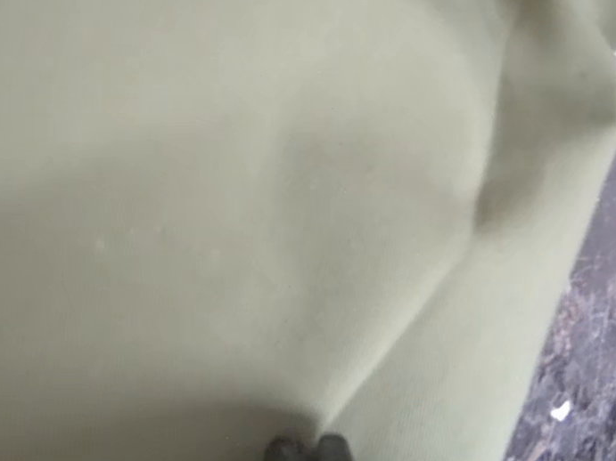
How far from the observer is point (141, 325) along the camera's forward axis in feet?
0.28

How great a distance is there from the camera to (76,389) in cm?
8.2

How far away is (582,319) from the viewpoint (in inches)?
7.19

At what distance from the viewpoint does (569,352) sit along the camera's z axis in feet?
0.58

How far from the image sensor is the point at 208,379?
94 mm

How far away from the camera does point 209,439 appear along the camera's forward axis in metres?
0.10

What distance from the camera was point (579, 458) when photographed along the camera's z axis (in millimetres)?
181

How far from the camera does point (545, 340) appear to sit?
15.6 cm

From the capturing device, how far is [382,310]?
113 mm
